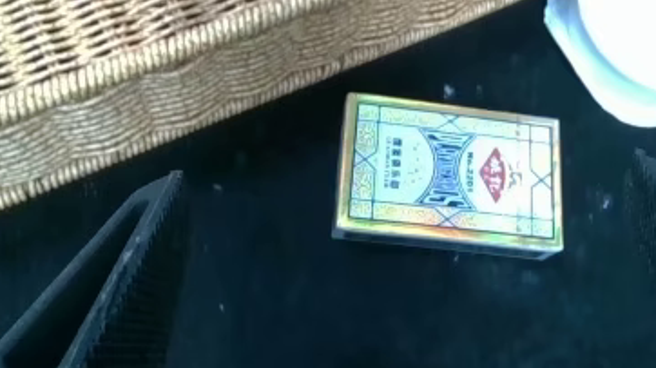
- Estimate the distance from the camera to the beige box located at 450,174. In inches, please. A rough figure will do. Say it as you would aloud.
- Ten inches
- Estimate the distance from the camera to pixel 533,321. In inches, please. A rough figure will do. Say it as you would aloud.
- Ten inches
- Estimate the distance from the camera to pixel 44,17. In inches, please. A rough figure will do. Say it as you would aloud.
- Eleven inches
